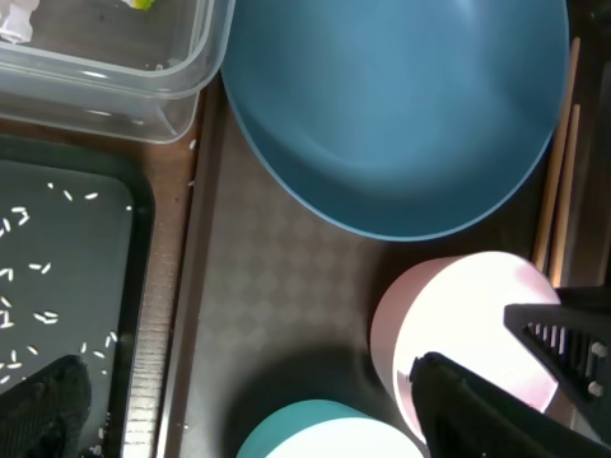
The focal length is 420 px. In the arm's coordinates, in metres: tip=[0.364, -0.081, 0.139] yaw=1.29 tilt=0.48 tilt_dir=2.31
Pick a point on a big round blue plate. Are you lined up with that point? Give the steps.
Big round blue plate: pixel (395, 94)
Spot straight below the gripper: (176, 275)
Offset right in the image ≈ 0.136 m
Offset up in the image ≈ 0.113 m
Image right, in the arm's axes = (cos(yaw), sin(yaw)) = (cos(1.29), sin(1.29)) = (0.277, 0.961)
Image up, in the arm's axes = (-sin(yaw), cos(yaw)) = (-0.961, 0.277)
Move = offset right × image right + offset up × image up = 0.136 × (0.277, 0.961) + 0.113 × (-0.961, 0.277) = (-0.071, 0.162) m
Target = tip + move = (0.364, -0.081) + (-0.071, 0.162) = (0.293, 0.081) m
Distance to move = √((-0.071)² + 0.162²) = 0.177 m
Lined up (within 0.02 m)? 0.177 ≥ 0.02, so no
